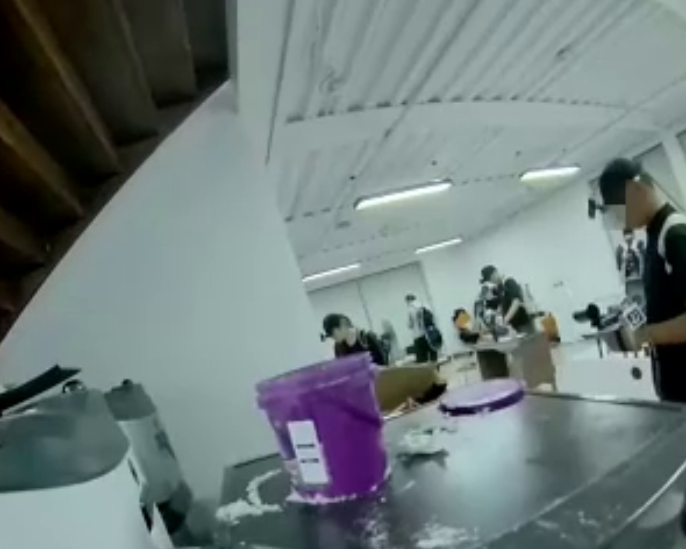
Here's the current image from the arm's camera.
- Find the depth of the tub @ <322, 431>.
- 1.3 feet.
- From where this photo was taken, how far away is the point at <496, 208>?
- 15.6 feet.
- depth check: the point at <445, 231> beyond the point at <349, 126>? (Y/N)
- Y.
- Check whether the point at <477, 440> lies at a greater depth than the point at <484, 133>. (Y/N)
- N.
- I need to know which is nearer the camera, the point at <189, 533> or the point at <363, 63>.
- The point at <189, 533>.
